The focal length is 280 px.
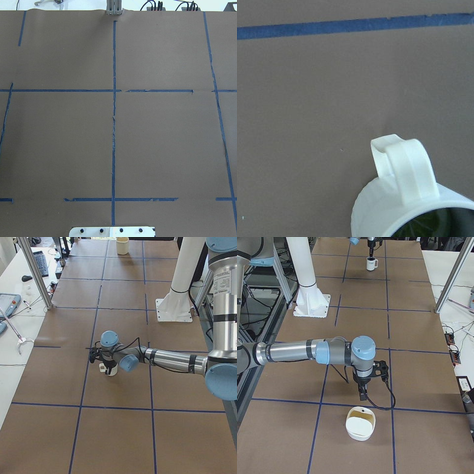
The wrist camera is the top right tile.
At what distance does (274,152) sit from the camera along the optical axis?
0.22 meters

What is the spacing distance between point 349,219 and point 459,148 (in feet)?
0.34

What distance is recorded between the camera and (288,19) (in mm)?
219

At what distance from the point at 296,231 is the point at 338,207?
0.123 ft

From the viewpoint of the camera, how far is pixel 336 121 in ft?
0.73

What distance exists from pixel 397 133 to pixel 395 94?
0.103 feet

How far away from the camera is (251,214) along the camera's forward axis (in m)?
0.22

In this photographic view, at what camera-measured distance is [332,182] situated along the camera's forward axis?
22.2 centimetres

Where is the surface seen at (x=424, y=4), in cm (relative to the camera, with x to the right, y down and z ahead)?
(5.6, -9.3, 23.0)

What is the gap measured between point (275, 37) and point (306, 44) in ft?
0.08

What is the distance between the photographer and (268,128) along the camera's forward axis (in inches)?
8.56

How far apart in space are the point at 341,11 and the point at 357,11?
13mm

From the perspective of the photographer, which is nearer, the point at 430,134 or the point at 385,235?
the point at 385,235

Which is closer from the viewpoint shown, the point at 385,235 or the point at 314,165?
the point at 385,235

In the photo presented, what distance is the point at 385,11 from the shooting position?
0.23 metres

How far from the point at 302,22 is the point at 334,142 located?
99 millimetres

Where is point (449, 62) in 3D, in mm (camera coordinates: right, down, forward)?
(76, -45, 232)

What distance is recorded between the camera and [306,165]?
22.0cm

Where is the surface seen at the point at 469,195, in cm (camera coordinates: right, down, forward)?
(9.2, 6.2, 23.2)

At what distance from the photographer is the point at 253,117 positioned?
0.709 feet
